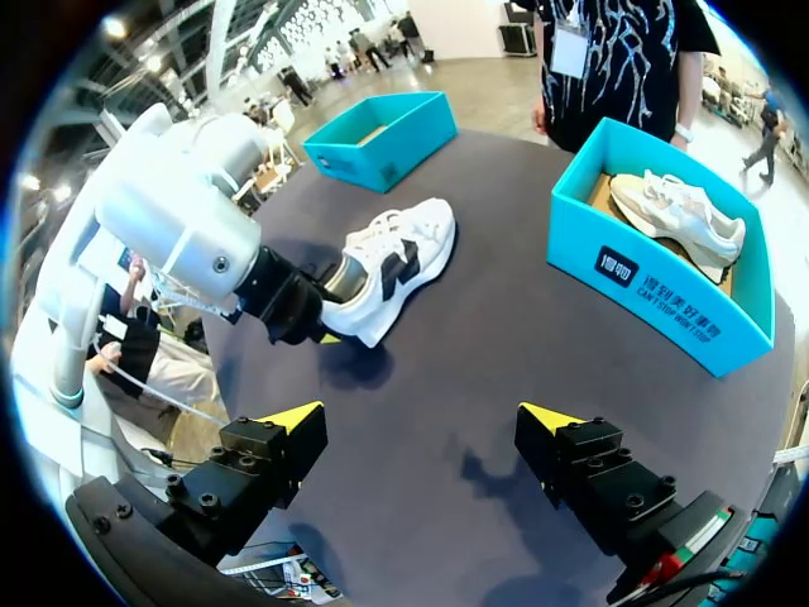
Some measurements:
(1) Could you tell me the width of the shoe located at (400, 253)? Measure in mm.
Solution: 129 mm
